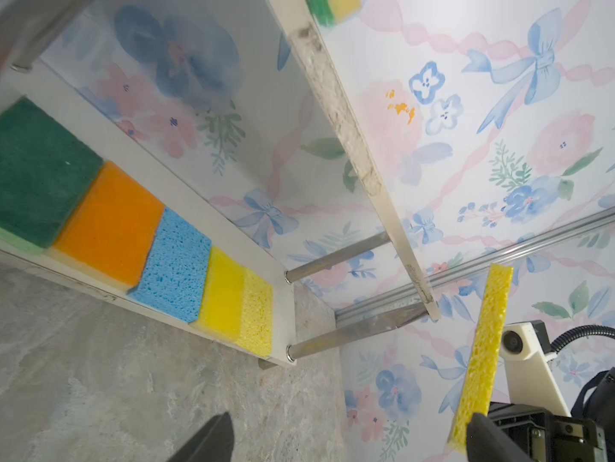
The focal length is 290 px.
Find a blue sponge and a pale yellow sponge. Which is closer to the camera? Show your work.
Blue sponge: at (168, 290), depth ≈ 32.9 cm
Pale yellow sponge: at (476, 391), depth ≈ 18.0 cm
Comparison: 18.0 < 32.9
Answer: pale yellow sponge
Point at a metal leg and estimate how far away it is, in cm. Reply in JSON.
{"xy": [365, 245], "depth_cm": 57.7}
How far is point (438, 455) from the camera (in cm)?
75.9
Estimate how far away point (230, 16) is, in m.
0.383
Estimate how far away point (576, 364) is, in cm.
72.1
